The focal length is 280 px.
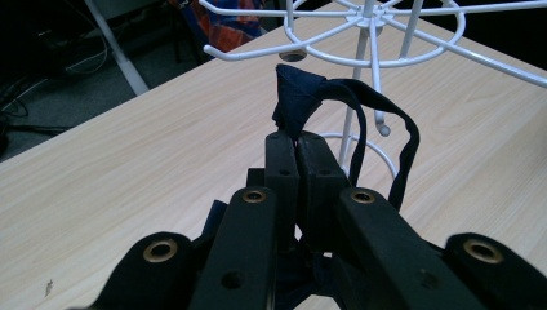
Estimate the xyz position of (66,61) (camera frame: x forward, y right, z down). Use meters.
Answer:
(1.576, -1.177, -0.533)

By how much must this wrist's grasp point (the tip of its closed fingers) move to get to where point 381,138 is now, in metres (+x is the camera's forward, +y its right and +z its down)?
(0.254, 0.131, -0.023)

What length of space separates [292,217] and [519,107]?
17.96 inches

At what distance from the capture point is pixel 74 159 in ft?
1.243

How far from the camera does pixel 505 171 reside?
1.075ft

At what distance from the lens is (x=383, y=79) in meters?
0.435

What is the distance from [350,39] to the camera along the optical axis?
504 millimetres

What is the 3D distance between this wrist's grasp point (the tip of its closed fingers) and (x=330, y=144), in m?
0.262

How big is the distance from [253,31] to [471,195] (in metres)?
0.895

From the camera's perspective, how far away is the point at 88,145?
39.3 centimetres

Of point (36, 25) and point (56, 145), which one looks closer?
point (56, 145)

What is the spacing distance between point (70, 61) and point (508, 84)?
6.387ft

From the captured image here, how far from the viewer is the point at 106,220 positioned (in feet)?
1.058

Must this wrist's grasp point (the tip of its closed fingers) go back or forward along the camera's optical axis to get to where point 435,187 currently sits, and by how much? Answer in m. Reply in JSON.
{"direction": "forward", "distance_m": 0.208}

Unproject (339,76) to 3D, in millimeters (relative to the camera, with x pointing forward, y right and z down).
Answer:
(444, 105, -124)

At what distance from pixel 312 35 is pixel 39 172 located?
0.479 meters

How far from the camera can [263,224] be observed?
6.6 cm

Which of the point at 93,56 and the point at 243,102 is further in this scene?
the point at 93,56

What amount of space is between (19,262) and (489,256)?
409 millimetres

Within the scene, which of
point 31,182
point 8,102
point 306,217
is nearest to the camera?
point 306,217

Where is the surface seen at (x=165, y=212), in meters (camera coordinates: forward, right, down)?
(0.323, -0.125, 0.066)

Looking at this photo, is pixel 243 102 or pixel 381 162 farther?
pixel 243 102

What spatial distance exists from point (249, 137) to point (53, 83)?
165.0 centimetres

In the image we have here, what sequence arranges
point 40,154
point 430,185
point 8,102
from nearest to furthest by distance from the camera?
point 430,185
point 40,154
point 8,102

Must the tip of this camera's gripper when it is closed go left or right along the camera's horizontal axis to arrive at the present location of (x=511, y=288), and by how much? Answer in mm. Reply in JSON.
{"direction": "right", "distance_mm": 34}

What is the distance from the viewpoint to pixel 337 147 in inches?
14.23

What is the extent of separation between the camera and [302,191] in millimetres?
92
